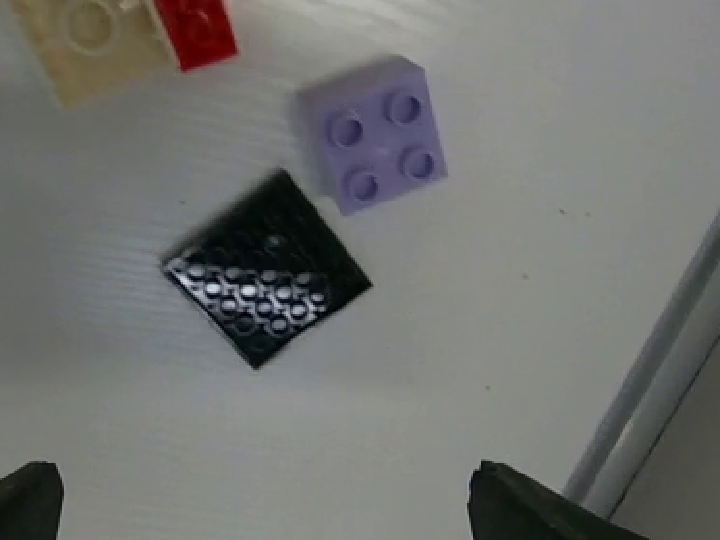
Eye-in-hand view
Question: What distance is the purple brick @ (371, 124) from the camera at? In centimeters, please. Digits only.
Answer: 19.7

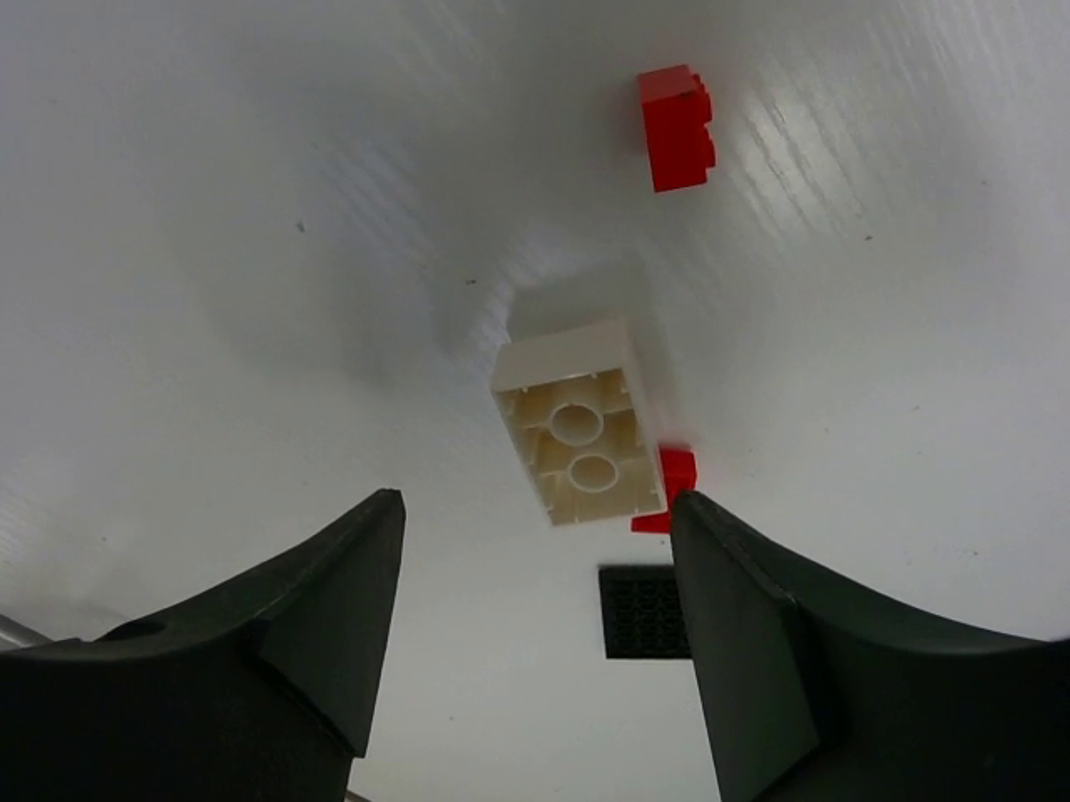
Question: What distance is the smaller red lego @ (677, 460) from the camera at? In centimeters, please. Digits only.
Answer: 18.1

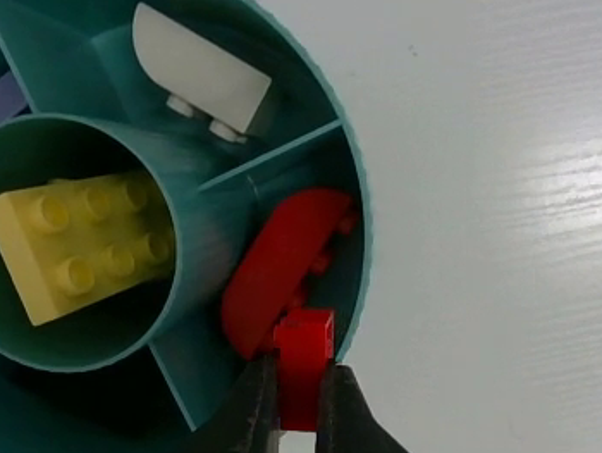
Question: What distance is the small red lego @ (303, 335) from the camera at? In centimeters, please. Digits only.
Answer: 14.0

